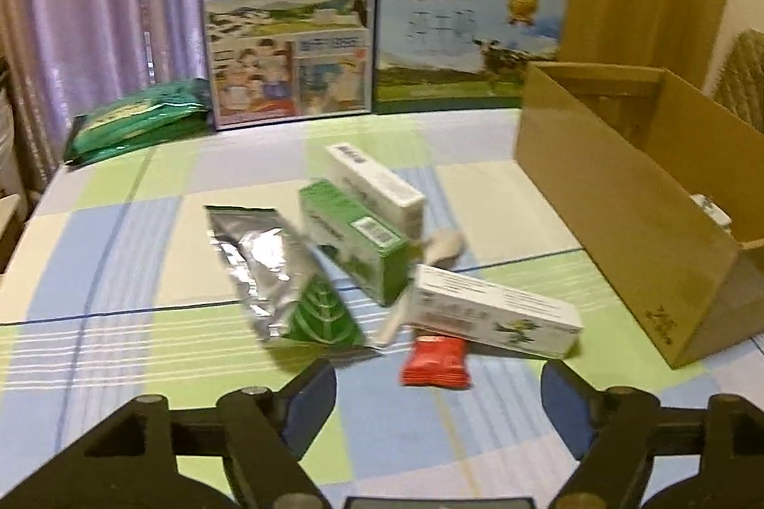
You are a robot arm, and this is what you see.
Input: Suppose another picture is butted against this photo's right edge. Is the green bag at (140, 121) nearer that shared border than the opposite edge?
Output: no
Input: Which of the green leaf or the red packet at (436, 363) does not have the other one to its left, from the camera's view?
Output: the green leaf
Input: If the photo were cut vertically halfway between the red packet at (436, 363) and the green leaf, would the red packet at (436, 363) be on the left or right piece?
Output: right
